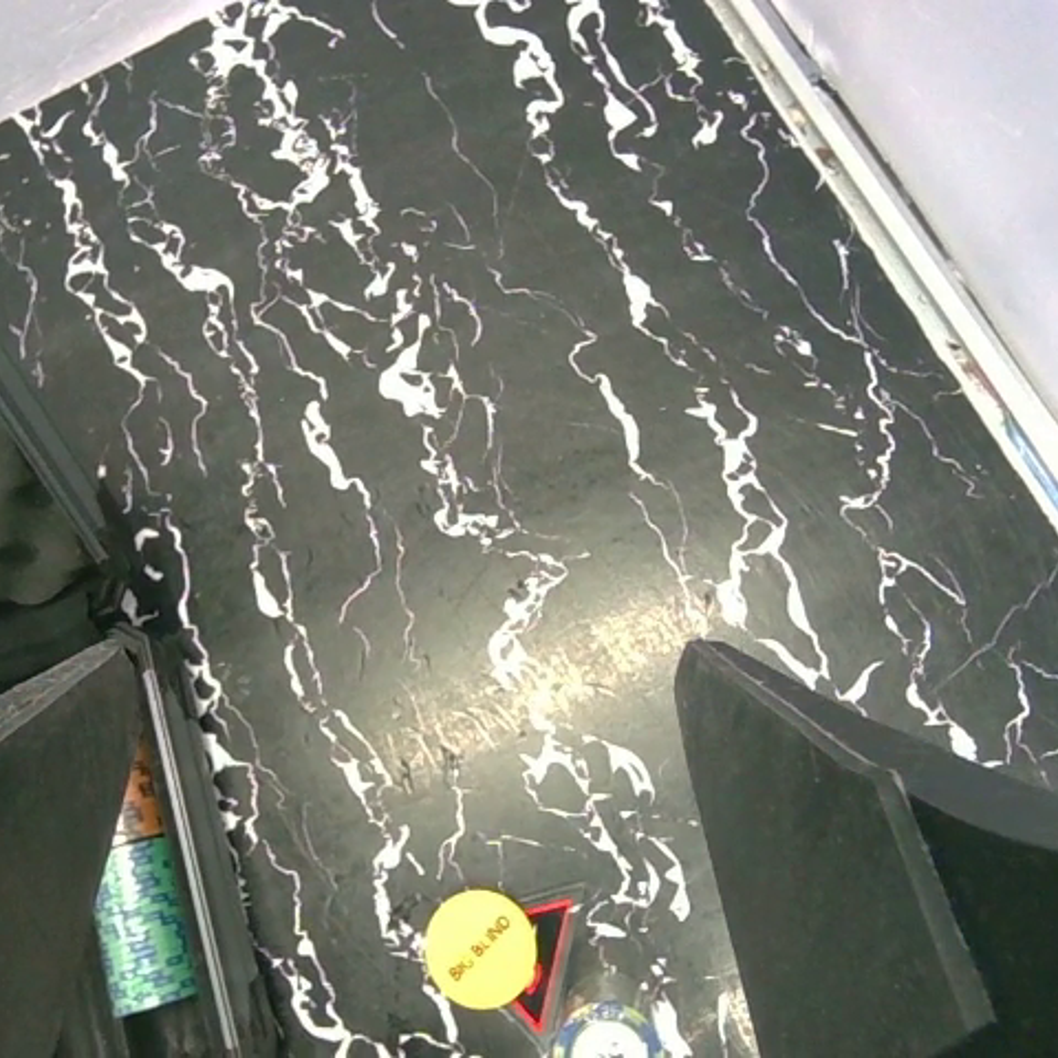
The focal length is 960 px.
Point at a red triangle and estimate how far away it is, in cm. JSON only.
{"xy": [552, 913], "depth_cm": 41.5}
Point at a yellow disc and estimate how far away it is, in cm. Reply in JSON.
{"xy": [479, 935], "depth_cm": 41.1}
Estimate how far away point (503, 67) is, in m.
0.539
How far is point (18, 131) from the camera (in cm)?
59.5
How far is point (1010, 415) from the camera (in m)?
0.437
